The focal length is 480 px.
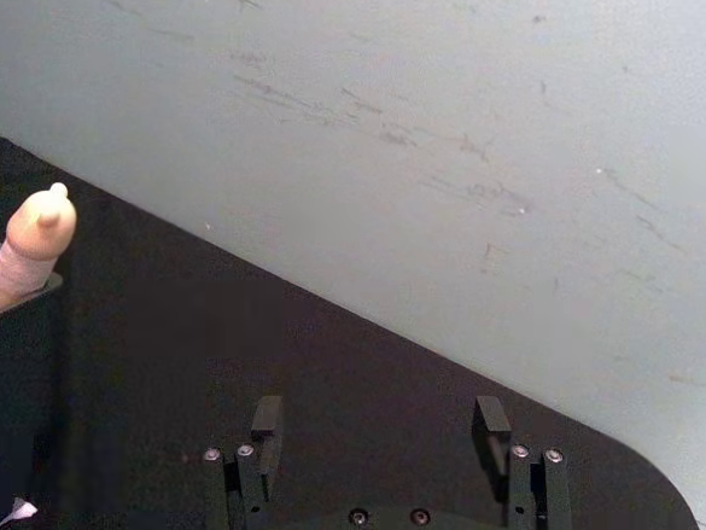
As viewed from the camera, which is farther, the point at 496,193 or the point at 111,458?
the point at 496,193

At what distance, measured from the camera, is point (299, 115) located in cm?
41.2

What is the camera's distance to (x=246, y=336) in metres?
0.379

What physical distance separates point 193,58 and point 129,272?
19.7cm

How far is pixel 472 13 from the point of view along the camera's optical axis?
34.4 cm

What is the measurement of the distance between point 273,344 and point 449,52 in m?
0.265

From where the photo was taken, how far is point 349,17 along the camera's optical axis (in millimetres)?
370

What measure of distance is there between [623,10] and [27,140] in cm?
56.7

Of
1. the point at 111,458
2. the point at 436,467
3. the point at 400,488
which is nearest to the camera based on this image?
the point at 111,458

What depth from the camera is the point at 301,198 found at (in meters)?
0.440

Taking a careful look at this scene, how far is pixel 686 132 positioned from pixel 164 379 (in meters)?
0.400

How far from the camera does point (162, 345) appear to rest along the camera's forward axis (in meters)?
0.341

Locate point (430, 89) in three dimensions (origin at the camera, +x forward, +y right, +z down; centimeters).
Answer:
(37.3, 6.1, -13.8)

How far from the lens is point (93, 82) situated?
45.9cm

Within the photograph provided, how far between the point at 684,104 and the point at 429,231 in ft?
0.674

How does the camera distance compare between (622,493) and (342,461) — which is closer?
(342,461)

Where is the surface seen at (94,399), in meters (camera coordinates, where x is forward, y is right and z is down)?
(0.287, -0.156, 0.081)

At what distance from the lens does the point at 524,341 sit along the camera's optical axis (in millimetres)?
427

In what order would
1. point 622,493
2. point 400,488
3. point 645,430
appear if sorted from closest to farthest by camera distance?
1. point 400,488
2. point 622,493
3. point 645,430

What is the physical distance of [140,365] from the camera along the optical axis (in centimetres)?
32.0

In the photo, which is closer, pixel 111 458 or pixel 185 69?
pixel 111 458

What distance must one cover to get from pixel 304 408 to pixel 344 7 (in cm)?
30.6

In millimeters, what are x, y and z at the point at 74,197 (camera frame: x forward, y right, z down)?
(454, -267, -65)
